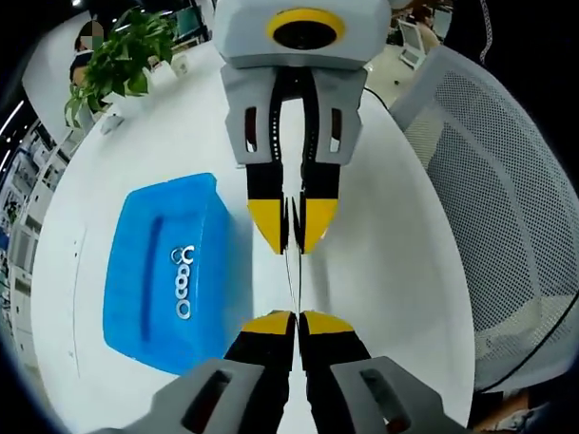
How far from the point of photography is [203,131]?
0.291 meters

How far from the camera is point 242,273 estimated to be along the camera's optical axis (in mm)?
174

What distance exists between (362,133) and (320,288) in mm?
210

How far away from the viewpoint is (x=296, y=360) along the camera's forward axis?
0.434 feet

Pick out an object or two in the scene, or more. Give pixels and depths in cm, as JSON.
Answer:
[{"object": "washers", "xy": [180, 292], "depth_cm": 16.6}, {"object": "tweezers", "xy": [294, 273], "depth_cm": 17.0}]

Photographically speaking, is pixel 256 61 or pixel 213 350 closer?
pixel 256 61

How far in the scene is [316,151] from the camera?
0.115 metres

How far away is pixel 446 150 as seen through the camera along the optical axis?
214 mm

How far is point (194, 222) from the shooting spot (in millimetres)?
203

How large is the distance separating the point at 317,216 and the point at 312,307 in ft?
0.261

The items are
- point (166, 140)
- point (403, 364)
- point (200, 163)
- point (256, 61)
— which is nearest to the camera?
point (256, 61)

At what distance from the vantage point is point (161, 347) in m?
0.135

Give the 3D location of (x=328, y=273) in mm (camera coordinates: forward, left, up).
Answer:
(167, -34, -48)

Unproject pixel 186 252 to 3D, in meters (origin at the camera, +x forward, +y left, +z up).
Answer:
(0.187, 0.107, -0.036)

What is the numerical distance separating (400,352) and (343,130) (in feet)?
0.590

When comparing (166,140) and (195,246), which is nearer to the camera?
(195,246)

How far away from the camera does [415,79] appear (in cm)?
20.6

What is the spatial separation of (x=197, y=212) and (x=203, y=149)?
0.115 m
